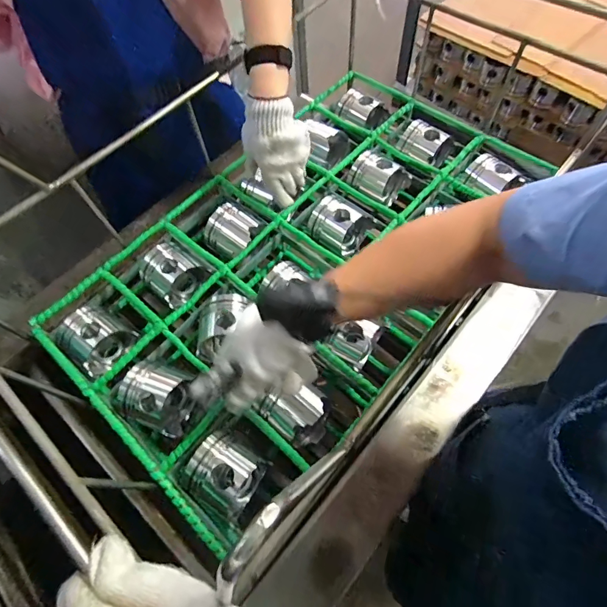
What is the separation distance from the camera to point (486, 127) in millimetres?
1512

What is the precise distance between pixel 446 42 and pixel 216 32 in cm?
116.6

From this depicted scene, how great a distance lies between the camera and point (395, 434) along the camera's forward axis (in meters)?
0.550

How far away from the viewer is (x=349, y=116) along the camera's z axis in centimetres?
83.6

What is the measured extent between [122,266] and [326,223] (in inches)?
14.79

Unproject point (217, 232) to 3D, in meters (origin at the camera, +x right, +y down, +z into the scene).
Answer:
(-0.153, -0.127, 0.694)

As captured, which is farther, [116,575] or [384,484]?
[384,484]

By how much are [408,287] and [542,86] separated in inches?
51.55

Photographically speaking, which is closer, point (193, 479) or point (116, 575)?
point (116, 575)

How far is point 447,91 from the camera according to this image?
1.532 meters

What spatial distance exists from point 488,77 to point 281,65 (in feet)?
3.748

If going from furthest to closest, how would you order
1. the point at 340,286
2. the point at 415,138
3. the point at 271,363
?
the point at 415,138, the point at 271,363, the point at 340,286

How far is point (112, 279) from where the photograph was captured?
625mm

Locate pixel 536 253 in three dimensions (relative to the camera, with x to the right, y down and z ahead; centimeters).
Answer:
(16.7, -3.6, 27.8)

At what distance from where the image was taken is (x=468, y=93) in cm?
149.7

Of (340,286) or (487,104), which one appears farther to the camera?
(487,104)

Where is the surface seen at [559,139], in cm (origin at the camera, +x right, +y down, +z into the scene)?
(86.5, -55.6, 131.2)

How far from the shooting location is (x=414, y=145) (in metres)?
0.769

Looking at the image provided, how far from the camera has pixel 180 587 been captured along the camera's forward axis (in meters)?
0.241

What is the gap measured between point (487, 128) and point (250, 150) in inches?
51.02

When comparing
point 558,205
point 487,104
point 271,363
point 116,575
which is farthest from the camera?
point 487,104

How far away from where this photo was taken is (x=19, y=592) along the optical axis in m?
0.543

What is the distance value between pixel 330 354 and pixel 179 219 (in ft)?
1.346
